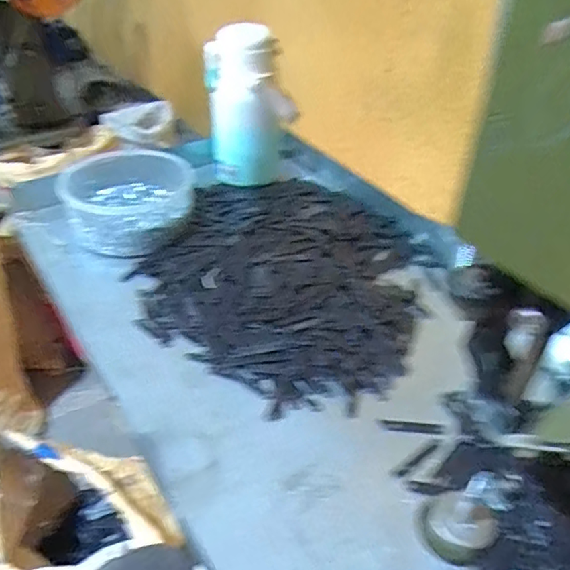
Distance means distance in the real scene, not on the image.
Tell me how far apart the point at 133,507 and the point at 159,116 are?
1.754m

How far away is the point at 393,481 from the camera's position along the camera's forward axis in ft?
1.310

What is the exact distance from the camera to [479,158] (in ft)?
0.686

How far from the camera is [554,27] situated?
0.168 meters

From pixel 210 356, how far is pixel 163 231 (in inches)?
8.04

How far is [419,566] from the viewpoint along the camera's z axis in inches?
13.79

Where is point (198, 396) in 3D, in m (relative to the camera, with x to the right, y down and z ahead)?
(-0.073, 0.095, 0.456)

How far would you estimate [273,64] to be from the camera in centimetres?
68.2

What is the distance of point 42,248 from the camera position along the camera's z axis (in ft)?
2.066

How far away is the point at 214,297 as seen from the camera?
0.546 meters

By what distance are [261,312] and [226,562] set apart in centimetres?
22.9

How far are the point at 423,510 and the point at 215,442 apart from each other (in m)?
0.162

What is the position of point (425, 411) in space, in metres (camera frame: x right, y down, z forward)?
(0.119, 0.107, 0.452)

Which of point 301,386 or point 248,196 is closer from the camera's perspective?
point 301,386

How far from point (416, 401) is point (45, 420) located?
1297mm

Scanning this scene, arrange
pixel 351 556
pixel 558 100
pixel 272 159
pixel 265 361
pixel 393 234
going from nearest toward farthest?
1. pixel 558 100
2. pixel 351 556
3. pixel 265 361
4. pixel 393 234
5. pixel 272 159

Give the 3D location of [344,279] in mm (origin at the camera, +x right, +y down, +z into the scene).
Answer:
(63, -5, 567)

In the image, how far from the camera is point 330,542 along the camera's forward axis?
1.187 ft

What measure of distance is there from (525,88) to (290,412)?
12.82 inches

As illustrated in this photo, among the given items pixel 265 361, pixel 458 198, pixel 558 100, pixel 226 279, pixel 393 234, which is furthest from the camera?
pixel 393 234

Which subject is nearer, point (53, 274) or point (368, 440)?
point (368, 440)

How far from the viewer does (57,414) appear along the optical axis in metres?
1.490

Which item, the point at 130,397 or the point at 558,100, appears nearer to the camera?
the point at 558,100
